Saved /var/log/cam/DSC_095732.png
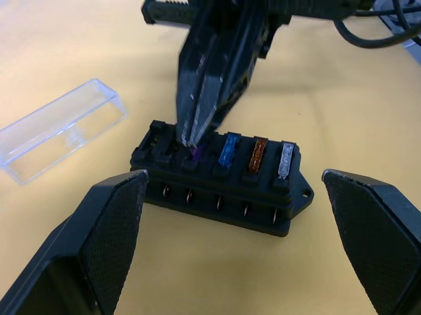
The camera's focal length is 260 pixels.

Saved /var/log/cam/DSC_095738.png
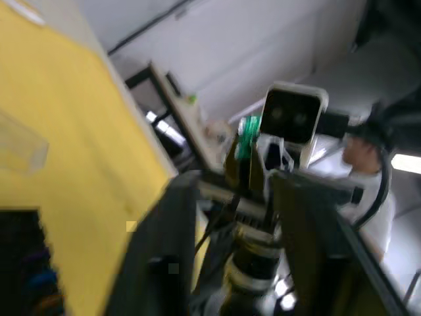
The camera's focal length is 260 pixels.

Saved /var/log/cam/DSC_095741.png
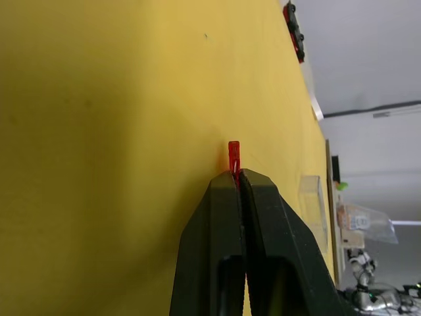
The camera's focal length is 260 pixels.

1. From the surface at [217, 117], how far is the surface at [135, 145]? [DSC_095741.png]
54 millimeters
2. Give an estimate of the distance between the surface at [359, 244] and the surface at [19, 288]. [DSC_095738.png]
188 millimeters
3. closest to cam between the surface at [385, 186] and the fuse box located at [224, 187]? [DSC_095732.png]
the surface at [385, 186]
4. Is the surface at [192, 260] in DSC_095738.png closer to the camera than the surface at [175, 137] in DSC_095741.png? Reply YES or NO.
YES
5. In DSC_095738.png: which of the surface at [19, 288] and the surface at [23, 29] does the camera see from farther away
the surface at [23, 29]
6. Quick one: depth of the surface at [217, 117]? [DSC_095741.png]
118 millimeters
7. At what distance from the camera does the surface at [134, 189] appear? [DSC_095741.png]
71 millimeters
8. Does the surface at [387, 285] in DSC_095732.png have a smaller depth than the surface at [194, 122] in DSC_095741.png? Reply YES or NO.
YES
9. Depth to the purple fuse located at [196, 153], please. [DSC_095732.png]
148 millimeters
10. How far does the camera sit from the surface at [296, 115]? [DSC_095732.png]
200 millimeters
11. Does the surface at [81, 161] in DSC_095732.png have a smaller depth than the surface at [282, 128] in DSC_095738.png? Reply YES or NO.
YES
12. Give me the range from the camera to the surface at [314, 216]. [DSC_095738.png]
70 millimeters
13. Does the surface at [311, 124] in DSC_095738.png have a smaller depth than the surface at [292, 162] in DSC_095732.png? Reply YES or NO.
NO
